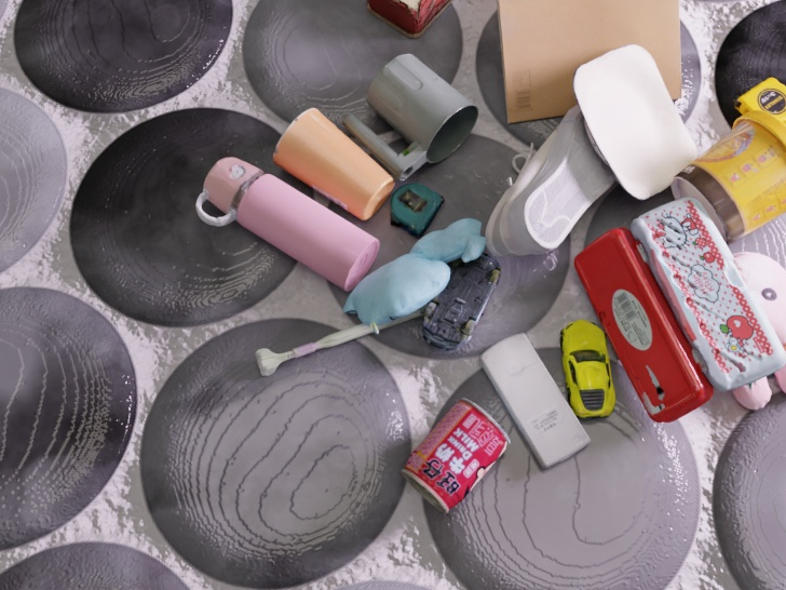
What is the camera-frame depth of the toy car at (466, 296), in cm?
105.3
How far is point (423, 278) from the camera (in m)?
1.012
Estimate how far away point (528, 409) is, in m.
1.004
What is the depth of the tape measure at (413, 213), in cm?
110.5
